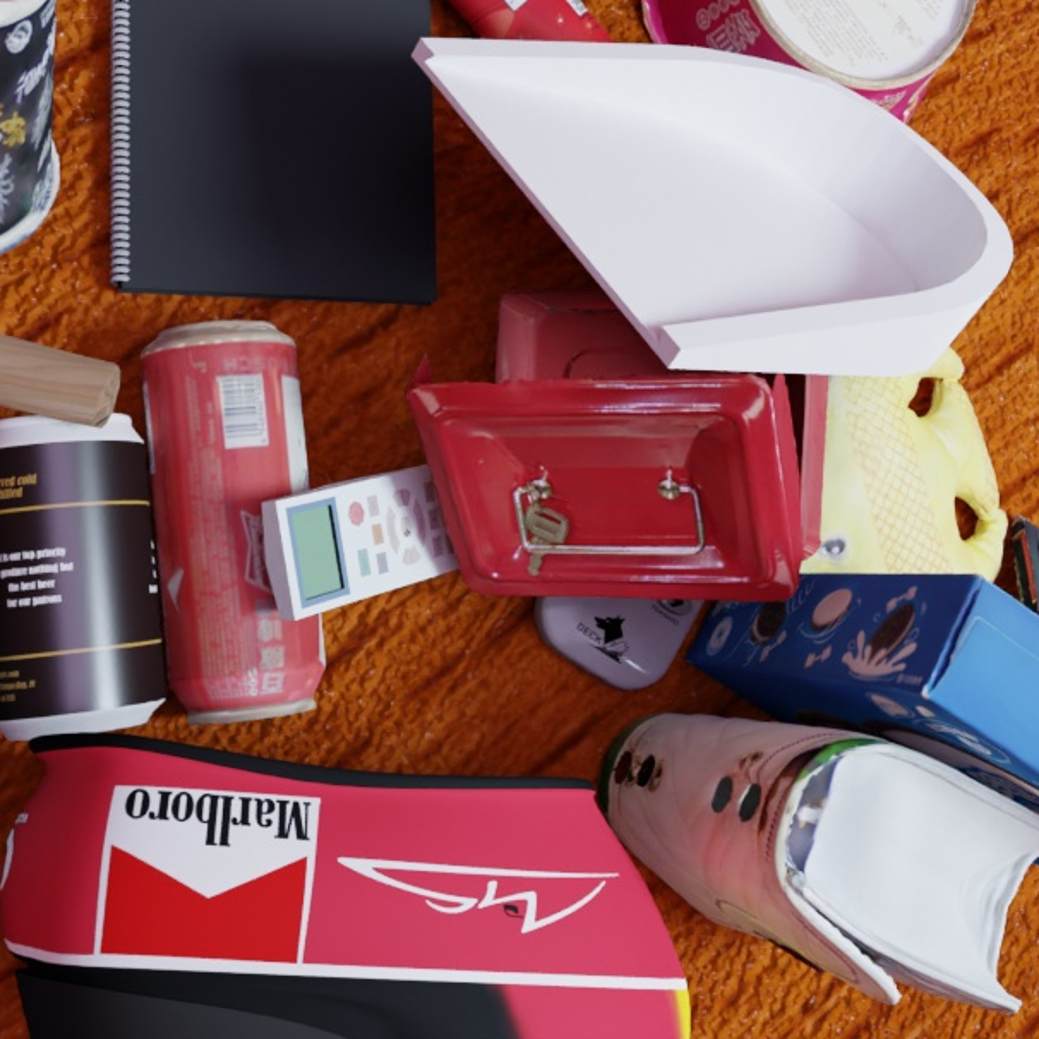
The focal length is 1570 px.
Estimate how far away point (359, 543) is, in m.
0.69
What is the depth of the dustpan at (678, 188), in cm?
68.5
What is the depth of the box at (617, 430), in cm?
71.4
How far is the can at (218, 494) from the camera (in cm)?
68.5
